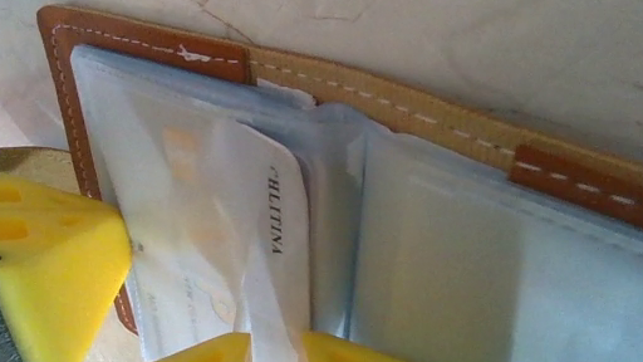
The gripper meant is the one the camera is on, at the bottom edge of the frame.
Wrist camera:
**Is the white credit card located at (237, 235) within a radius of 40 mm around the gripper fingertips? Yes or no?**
yes

